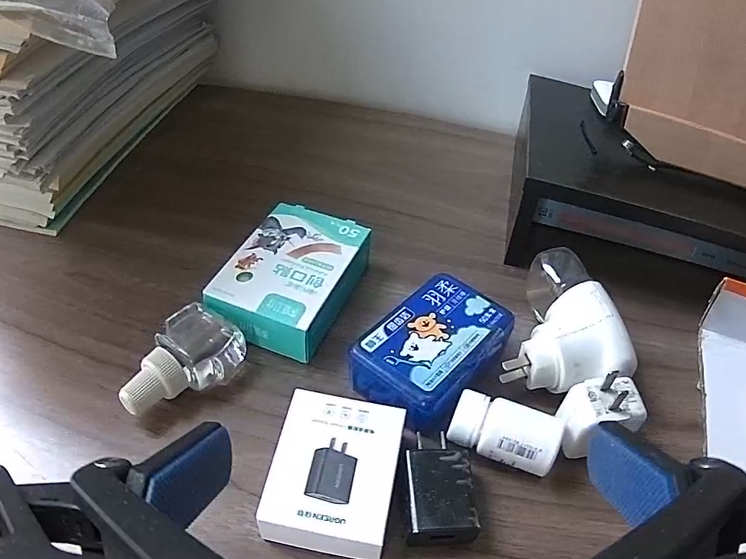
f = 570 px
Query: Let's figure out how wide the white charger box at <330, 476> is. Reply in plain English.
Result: It measures about 0.058m.
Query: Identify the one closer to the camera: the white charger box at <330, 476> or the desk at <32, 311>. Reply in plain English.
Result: Closer: the white charger box
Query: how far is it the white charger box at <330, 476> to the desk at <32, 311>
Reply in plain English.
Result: Around 0.245m, point to point.
